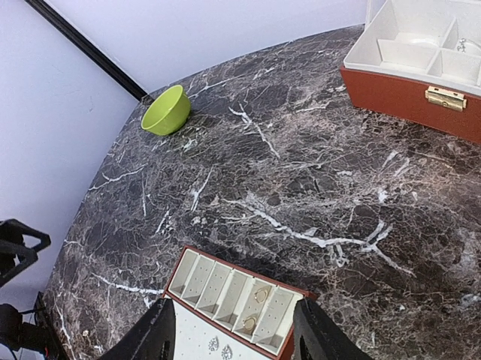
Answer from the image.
Question: Pushed sideways the long way to the frame's border, which border does the brown jewelry box at (426,50) hit, right or left?
Answer: Left

Question: Someone directly behind the camera, looking where it looks, wants to face the brown jewelry box at (426,50). Should they turn left or right?
Answer: Right

